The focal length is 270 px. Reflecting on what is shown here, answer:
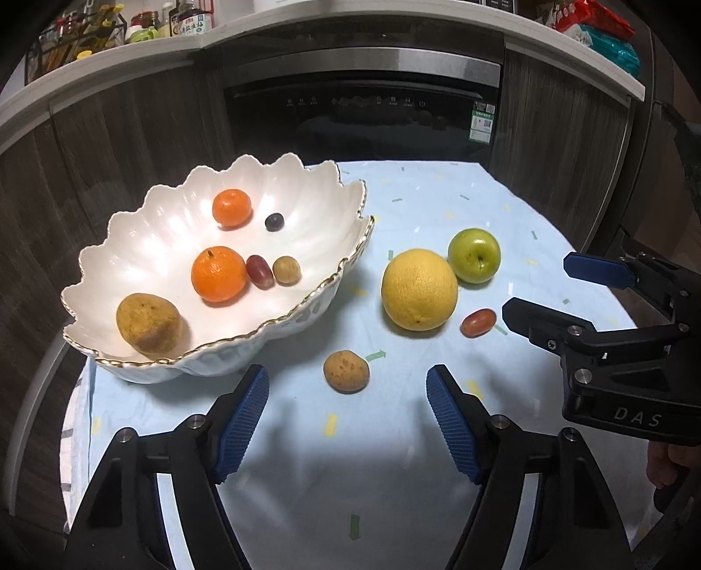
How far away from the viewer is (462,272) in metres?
0.21

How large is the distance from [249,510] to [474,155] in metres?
0.60

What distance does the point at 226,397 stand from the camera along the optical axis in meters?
0.09

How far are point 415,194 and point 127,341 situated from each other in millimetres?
358

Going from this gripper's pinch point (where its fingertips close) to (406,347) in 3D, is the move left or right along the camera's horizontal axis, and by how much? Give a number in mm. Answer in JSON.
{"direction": "right", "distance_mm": 41}

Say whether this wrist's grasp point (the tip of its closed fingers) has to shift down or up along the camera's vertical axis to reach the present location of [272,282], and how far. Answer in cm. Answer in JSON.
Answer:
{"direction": "up", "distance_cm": 4.8}

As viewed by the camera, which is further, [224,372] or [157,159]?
[157,159]

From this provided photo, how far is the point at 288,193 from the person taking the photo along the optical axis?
0.28 metres

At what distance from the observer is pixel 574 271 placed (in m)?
0.14

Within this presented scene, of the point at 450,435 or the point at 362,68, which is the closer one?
the point at 450,435

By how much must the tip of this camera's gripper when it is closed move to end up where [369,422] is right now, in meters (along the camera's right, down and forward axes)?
(0.014, 0.038, 0.016)

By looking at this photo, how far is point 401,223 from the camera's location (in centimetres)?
28.4

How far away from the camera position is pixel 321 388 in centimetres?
16.3

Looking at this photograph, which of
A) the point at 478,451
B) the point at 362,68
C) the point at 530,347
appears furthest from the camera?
the point at 362,68

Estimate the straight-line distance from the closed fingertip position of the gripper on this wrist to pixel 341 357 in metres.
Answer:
0.02

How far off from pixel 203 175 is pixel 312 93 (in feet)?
1.05

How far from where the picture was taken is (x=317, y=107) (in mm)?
446

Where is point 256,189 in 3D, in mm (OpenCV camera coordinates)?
(-108, -130, 289)

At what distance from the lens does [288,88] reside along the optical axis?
420 mm

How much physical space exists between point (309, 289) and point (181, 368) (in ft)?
0.39

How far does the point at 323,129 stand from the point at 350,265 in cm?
46.1

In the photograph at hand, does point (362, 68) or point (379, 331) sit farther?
point (362, 68)

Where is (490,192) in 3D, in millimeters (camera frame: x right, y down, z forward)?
(212, -157, 335)

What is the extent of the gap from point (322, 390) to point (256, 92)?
60.2cm

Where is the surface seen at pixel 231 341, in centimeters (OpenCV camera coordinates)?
(-4.9, 1.9, 10.7)

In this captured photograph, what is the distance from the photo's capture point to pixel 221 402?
8.5cm

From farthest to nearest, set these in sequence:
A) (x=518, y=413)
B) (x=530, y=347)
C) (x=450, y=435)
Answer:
(x=530, y=347)
(x=518, y=413)
(x=450, y=435)
